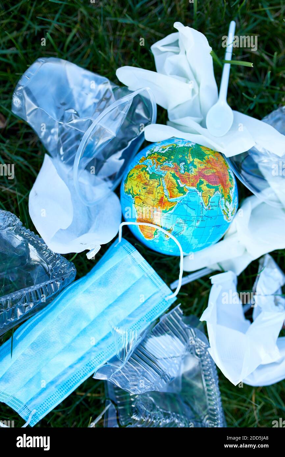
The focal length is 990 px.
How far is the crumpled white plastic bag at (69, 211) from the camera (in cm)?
89.8
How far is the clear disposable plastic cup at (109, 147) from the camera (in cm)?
92.8
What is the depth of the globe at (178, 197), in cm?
87.8
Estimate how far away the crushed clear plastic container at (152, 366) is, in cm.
94.5
